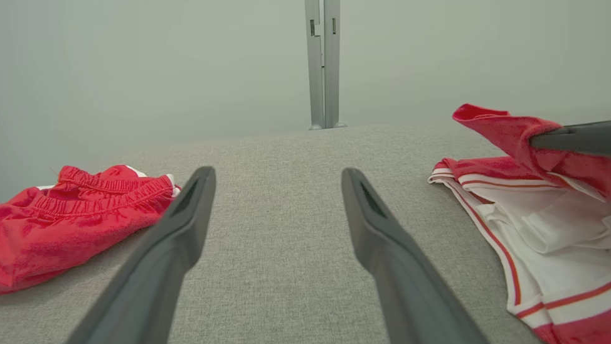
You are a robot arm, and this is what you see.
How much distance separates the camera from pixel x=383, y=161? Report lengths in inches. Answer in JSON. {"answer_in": 15.2}
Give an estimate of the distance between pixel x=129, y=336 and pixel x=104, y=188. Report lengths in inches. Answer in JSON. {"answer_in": 12.0}
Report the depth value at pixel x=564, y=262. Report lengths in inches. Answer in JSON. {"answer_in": 9.5}
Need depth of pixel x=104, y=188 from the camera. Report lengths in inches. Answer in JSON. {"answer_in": 11.8}
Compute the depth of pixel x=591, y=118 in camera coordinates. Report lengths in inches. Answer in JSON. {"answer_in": 18.8}
